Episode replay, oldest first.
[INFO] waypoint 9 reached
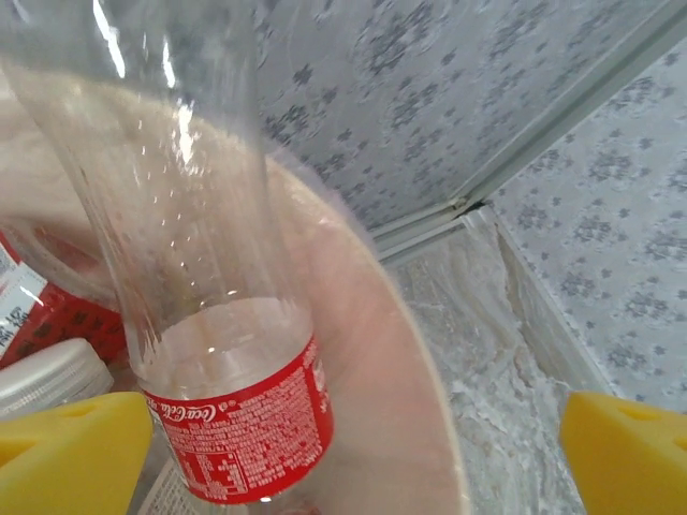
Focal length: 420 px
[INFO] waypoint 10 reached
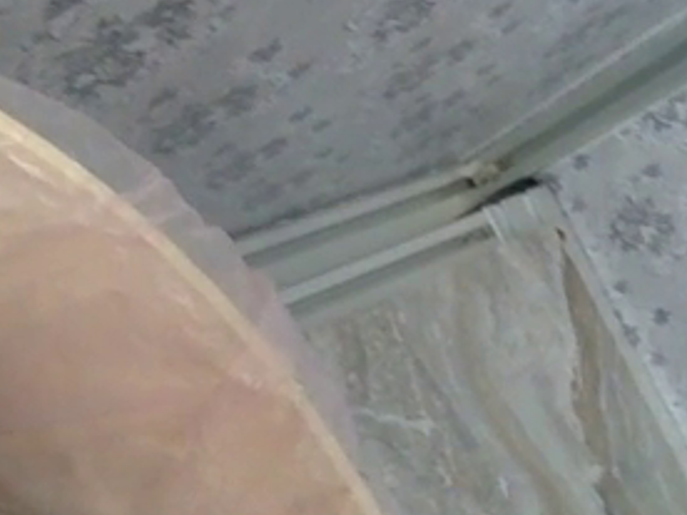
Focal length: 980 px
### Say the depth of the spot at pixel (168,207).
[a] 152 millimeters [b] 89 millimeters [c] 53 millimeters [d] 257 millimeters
a

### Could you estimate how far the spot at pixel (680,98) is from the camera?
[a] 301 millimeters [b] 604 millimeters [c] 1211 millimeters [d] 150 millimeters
b

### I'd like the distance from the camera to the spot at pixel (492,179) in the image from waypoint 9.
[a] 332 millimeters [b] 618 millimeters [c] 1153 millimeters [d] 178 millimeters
b

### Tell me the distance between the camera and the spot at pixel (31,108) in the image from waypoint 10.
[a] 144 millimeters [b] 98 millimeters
a

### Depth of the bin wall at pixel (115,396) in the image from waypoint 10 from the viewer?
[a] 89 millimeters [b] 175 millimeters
b

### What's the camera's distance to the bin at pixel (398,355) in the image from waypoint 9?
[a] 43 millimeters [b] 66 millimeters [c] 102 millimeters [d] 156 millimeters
d

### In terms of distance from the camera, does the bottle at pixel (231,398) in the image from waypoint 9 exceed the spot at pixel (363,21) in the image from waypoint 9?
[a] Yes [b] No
b

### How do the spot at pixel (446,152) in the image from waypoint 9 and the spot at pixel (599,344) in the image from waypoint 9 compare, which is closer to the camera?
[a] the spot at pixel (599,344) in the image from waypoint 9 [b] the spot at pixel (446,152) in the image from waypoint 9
b

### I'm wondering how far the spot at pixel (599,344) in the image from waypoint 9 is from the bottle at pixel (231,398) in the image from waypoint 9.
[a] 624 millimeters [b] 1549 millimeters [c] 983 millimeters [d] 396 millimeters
a

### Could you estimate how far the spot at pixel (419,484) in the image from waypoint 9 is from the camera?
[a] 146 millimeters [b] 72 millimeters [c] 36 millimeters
a

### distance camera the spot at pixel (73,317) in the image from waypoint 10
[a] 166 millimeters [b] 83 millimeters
a

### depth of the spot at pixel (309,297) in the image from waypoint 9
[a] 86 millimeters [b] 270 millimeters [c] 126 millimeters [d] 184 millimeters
d

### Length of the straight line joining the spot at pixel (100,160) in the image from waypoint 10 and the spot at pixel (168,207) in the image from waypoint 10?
13 millimeters.

